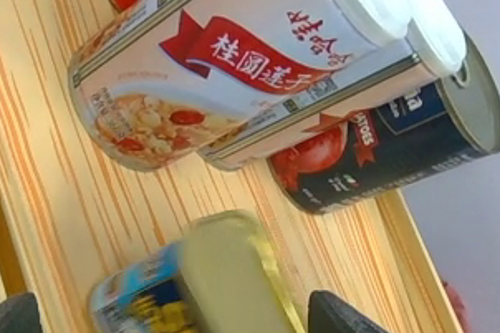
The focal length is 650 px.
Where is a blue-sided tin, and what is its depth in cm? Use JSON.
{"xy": [444, 125], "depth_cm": 30.5}
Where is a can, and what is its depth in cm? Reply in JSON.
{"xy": [201, 330], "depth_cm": 19.9}
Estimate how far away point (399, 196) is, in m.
0.427
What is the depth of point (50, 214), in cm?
22.7
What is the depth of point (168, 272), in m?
0.204
